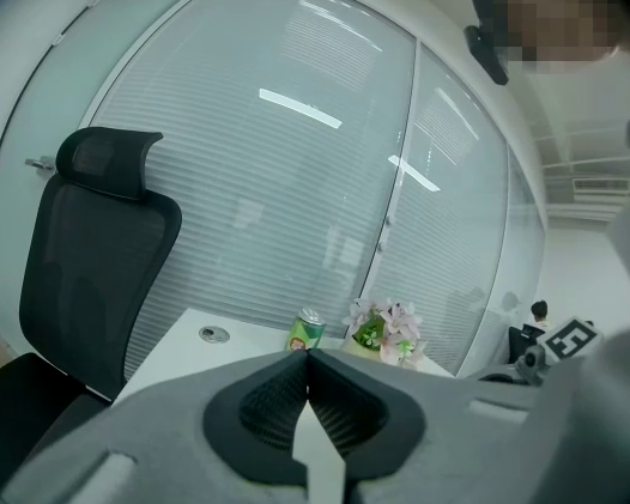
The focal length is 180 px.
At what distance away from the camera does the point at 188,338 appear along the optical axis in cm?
28.6

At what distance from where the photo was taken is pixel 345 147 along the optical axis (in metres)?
0.55

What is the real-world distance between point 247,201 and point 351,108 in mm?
482

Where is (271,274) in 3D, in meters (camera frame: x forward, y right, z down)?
(0.514, -0.128, 0.066)

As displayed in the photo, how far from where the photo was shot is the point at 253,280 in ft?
1.64

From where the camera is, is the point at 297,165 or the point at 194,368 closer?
the point at 194,368

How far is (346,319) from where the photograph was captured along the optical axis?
0.38 meters

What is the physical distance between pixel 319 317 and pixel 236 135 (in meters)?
0.53

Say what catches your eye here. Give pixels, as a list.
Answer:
- black office chair [92,272]

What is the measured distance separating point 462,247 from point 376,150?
0.66 meters

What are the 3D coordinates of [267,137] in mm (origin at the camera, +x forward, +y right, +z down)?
(473, -135, -337)

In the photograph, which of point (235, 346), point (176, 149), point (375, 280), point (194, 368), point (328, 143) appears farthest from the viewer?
point (375, 280)

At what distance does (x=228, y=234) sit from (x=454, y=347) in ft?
4.46

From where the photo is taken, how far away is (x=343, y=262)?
1.900 ft

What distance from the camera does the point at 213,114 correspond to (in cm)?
41.7

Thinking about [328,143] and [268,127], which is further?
[328,143]

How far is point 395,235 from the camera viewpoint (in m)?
0.63

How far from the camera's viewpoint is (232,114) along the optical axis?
17.08 inches
